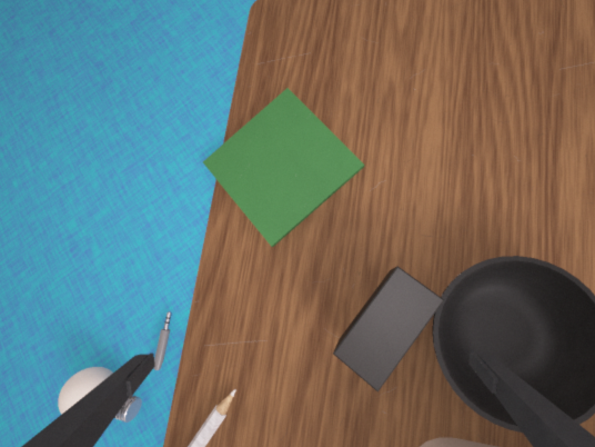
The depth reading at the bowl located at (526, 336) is 196 mm.
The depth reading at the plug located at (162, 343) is 247 mm.
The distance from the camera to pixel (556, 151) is 218 mm.
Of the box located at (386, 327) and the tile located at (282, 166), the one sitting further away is the tile.
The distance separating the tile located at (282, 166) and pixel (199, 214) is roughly 83 mm.
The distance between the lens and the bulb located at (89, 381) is 228 mm.
